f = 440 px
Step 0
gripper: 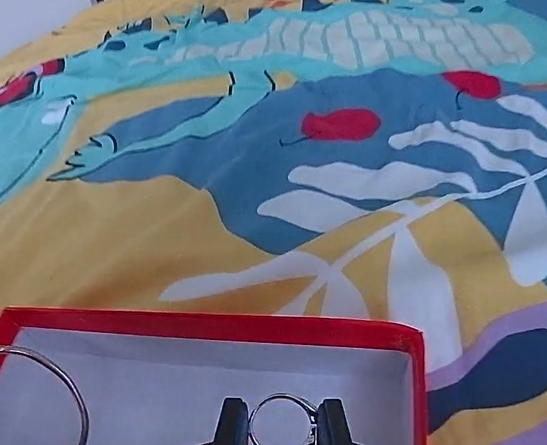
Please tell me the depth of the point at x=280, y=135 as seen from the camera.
33.7 cm.

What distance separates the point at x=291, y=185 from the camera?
28.4 cm.

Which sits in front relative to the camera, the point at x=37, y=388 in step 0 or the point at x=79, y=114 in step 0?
The point at x=37, y=388 in step 0.

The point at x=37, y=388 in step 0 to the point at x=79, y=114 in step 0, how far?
35.1 cm.

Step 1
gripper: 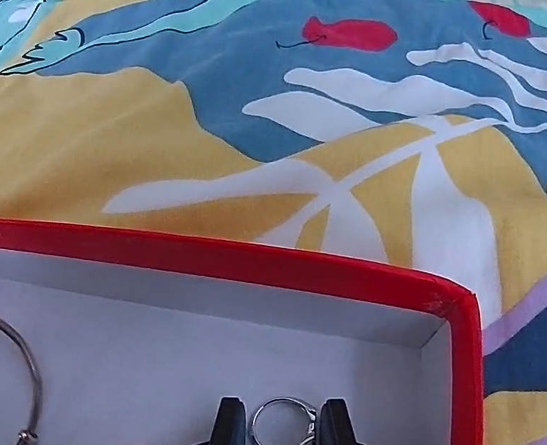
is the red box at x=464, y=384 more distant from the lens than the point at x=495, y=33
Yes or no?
No.

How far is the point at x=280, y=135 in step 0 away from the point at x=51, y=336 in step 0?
21.9 cm.

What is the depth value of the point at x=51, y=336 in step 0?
20.4 cm.

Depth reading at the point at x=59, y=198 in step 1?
17.5 cm.

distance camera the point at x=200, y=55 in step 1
25.1 cm.

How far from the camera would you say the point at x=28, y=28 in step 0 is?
177.1 cm.

